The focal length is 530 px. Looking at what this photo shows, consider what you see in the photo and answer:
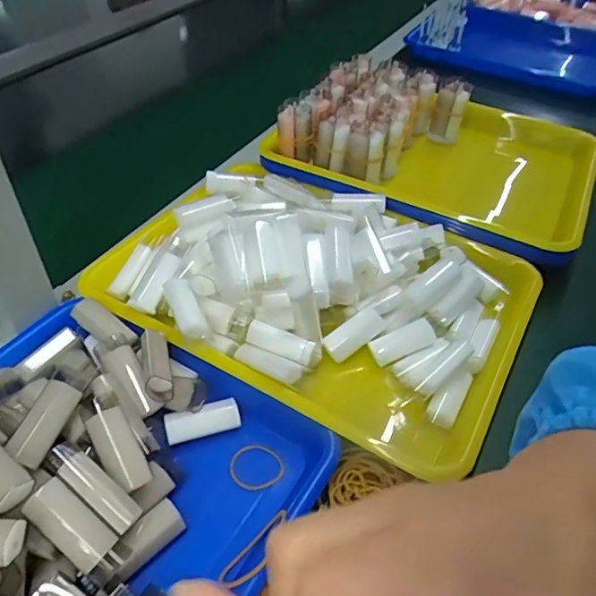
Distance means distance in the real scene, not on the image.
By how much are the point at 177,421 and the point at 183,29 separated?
2.411 meters

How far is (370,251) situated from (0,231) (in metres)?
0.266

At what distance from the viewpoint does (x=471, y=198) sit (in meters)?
0.769

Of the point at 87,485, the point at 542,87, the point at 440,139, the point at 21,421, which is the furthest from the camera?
the point at 542,87

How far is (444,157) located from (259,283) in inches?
14.60

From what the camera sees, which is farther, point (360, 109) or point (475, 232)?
point (360, 109)

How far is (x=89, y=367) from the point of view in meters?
0.382

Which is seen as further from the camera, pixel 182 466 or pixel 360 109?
pixel 360 109

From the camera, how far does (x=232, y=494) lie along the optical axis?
1.106 feet

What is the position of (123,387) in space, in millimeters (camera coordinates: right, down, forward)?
(-116, 59, 351)

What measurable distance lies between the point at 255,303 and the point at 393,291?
116 millimetres

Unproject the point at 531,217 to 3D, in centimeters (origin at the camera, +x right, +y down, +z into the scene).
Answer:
(34.2, -11.8, 77.5)

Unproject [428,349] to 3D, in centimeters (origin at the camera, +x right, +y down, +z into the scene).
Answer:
(10.1, 4.0, 40.9)

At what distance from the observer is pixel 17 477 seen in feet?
0.893

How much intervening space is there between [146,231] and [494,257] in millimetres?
308

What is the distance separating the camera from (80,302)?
0.403 m

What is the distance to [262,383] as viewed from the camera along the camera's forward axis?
36.3 cm

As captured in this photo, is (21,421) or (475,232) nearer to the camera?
(21,421)

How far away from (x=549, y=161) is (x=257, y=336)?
0.501 meters

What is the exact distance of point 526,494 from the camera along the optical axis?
200mm

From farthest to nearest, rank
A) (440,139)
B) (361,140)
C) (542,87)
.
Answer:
(542,87)
(440,139)
(361,140)

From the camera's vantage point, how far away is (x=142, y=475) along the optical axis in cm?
30.8

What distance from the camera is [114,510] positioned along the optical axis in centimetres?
28.7
